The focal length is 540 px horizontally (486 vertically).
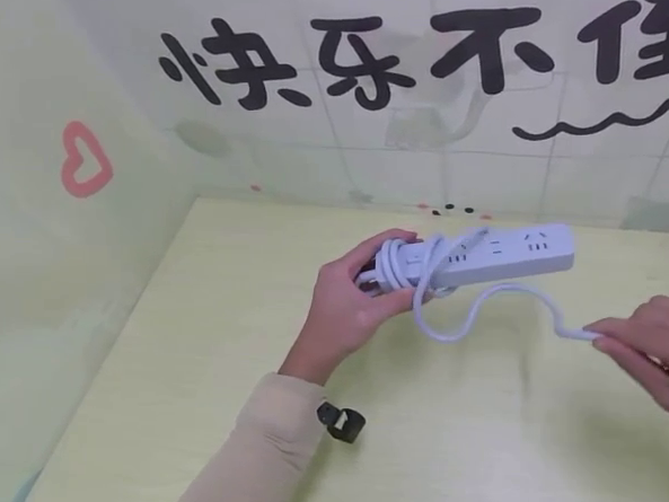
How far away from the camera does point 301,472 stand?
1.479 ft

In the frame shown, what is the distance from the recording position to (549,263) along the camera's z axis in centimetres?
44.2

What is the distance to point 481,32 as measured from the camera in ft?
1.49

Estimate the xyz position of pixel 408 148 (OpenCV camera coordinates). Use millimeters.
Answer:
(85, -130, 613)

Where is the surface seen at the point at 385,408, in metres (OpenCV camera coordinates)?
(0.055, 0.186, 0.575)

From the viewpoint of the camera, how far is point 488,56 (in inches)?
18.64

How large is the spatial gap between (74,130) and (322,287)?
0.30 meters

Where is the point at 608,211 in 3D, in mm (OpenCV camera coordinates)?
(335, -53, 616)

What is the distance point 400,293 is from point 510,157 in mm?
249

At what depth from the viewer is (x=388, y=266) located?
1.552 ft

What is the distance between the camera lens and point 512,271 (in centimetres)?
45.5

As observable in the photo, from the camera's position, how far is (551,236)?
0.45 metres

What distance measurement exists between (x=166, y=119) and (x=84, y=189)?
13.3 centimetres

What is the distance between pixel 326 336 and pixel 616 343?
23.4 cm

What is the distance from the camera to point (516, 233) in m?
0.47

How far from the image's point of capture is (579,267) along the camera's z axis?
0.62m

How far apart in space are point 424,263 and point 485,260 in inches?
2.08

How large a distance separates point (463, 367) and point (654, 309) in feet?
0.88
